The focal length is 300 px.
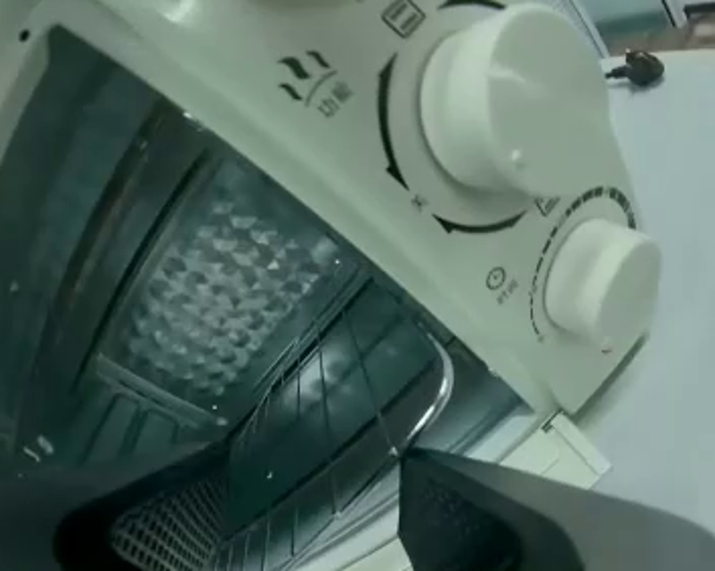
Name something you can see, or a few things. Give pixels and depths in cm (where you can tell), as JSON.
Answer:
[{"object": "wire rack", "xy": [323, 436]}, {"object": "knobs", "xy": [503, 118], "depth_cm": 4.5}]

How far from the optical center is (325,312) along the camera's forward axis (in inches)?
12.76

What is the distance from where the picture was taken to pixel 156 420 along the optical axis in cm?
30.1

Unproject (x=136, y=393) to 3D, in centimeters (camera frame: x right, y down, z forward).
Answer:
(-26.8, 13.3, 30.2)

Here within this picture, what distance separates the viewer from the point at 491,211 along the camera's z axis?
6.9cm

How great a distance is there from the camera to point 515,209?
0.071 meters

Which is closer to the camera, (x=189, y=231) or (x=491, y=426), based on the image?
(x=491, y=426)

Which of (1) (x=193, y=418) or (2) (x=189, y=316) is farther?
(1) (x=193, y=418)

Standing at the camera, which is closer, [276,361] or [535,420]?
[535,420]

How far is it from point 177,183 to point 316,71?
0.223 m

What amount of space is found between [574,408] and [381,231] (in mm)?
126

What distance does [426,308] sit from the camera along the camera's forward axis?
0.080 m

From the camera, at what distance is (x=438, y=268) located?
7.2 cm

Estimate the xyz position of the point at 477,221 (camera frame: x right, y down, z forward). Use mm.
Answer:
(28, -15, 69)

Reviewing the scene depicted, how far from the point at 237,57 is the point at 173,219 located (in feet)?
0.844

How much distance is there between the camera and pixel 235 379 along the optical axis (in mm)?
350

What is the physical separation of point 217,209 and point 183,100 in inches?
9.81

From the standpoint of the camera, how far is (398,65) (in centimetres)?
5.2
